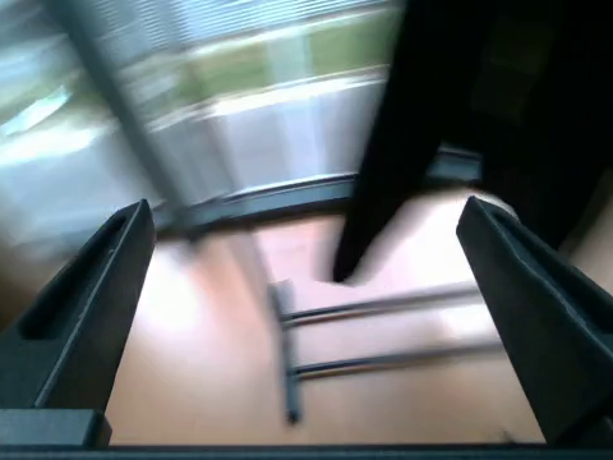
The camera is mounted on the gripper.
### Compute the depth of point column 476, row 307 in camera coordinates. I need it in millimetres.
Approximately 1207 mm.

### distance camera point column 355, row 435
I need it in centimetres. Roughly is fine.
Somewhere near 107 cm.

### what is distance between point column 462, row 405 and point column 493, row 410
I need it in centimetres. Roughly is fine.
Close to 7 cm.

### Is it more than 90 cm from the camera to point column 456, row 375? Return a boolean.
True

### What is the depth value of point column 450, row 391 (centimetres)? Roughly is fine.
110 cm from the camera.

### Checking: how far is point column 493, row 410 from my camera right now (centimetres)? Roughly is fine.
Approximately 106 cm.

